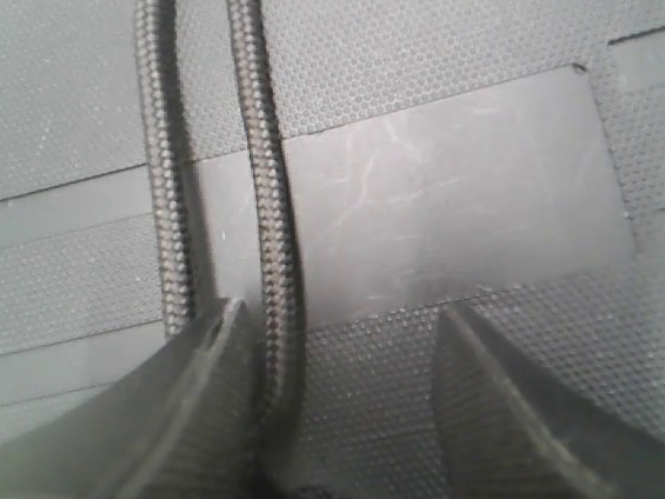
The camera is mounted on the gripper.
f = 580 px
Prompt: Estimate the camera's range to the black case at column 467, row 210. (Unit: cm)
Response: 12.6 centimetres.

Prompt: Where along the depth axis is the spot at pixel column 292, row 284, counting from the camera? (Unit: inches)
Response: 5.2 inches.

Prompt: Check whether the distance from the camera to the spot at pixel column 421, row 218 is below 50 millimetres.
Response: No.

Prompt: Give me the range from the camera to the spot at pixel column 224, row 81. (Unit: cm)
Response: 13.9 centimetres.

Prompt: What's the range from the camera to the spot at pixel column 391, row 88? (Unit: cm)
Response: 13.1 centimetres.

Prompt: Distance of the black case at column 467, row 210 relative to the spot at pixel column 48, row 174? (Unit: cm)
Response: 10.2 centimetres.

